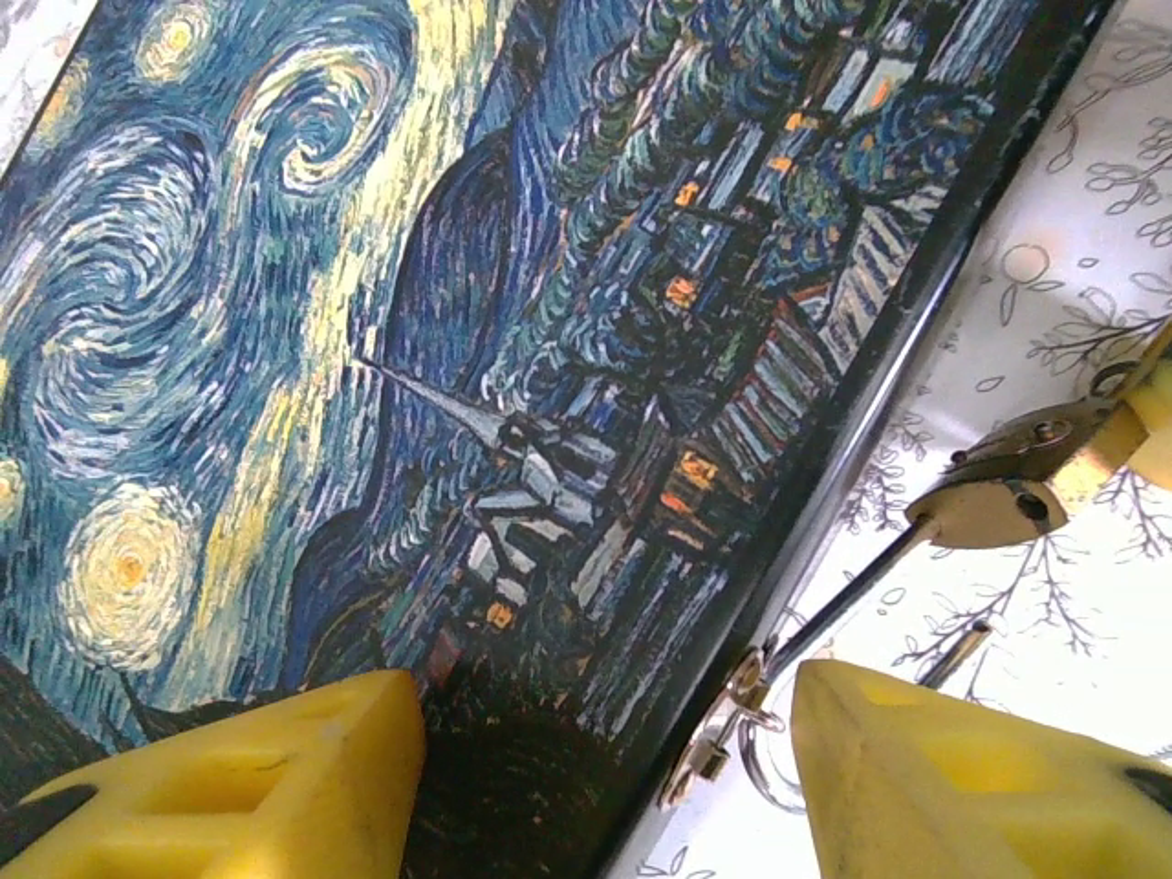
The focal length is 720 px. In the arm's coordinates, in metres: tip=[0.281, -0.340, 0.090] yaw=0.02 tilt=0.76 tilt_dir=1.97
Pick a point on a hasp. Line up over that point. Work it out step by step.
Hasp: at (731, 711)
Going straight down, the gripper lands at: (606, 701)
Offset right in the image ~ 0.015 m
Offset up in the image ~ -0.001 m
Image right, in the arm's axes = (cos(yaw), sin(yaw)) = (cos(0.02), sin(0.02)) = (1.000, 0.020)
Image up, in the arm's axes = (-sin(yaw), cos(yaw)) = (-0.020, 1.000)
Move = offset right * image right + offset up * image up = 0.015 * (1.000, 0.020) + (-0.001) * (-0.020, 1.000) = (0.015, -0.001) m
New position = tip + move = (0.281, -0.340) + (0.015, -0.001) = (0.296, -0.341) m
Length of the move = sqrt(0.015**2 + (-0.001)**2) = 0.015 m
Lined up before moving (within 0.02 m)? 0.015 < 0.02, so yes
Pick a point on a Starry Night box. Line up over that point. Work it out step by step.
Starry Night box: at (458, 330)
Going straight down, the gripper lands at: (606, 701)
Offset right in the image ~ -0.018 m
Offset up in the image ~ 0.051 m
Image right, in the arm's axes = (cos(yaw), sin(yaw)) = (cos(0.02), sin(0.02)) = (1.000, 0.020)
Image up, in the arm's axes = (-sin(yaw), cos(yaw)) = (-0.020, 1.000)
Move = offset right * image right + offset up * image up = -0.018 * (1.000, 0.020) + 0.051 * (-0.020, 1.000) = (-0.019, 0.051) m
New position = tip + move = (0.281, -0.340) + (-0.019, 0.051) = (0.262, -0.289) m
Length of the move = sqrt((-0.019)**2 + 0.051**2) = 0.054 m
Lined up before moving (within 0.02 m)? 0.054 >= 0.02, so no
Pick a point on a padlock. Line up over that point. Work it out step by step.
Padlock: at (998, 506)
Going straight down, the gripper lands at: (606, 701)
Offset right in the image ~ 0.055 m
Offset up in the image ~ 0.027 m
Image right, in the arm's axes = (cos(yaw), sin(yaw)) = (cos(0.02), sin(0.02)) = (1.000, 0.020)
Image up, in the arm's axes = (-sin(yaw), cos(yaw)) = (-0.020, 1.000)
Move = offset right * image right + offset up * image up = 0.055 * (1.000, 0.020) + 0.027 * (-0.020, 1.000) = (0.054, 0.028) m
New position = tip + move = (0.281, -0.340) + (0.054, 0.028) = (0.335, -0.312) m
Length of the move = sqrt(0.054**2 + 0.028**2) = 0.061 m
Lined up before moving (within 0.02 m)? 0.061 >= 0.02, so no
